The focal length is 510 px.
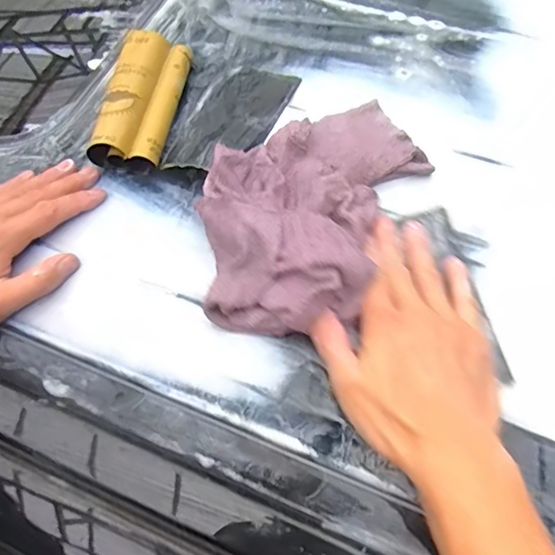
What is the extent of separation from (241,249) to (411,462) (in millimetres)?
164

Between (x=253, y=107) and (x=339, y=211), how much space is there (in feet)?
0.463

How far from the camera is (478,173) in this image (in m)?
0.409

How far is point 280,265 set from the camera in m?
0.325

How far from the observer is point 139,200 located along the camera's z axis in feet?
1.327

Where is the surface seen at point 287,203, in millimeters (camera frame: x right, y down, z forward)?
(7, -55, 374)

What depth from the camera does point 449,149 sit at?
41.7 centimetres

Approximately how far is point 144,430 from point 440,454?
18.6 cm

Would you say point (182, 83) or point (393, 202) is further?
point (182, 83)

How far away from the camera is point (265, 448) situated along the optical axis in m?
0.325

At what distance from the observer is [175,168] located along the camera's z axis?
409mm

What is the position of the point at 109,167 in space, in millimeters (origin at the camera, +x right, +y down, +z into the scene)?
(-139, -91, 420)

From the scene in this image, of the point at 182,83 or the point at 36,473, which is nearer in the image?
the point at 36,473

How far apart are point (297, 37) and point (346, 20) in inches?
2.14

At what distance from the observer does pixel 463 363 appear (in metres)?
0.305

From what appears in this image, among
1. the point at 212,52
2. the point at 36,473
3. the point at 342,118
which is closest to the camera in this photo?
the point at 36,473

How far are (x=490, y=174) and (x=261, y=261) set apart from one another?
8.37 inches

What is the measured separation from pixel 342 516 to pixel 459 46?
1.378ft

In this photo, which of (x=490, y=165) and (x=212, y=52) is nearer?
(x=490, y=165)

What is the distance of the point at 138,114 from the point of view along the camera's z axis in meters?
0.415

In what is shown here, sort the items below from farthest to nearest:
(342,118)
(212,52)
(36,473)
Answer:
(212,52) → (342,118) → (36,473)

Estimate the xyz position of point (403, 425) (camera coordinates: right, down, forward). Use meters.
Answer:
(0.069, 0.082, 0.281)

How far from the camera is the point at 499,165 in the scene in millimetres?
416
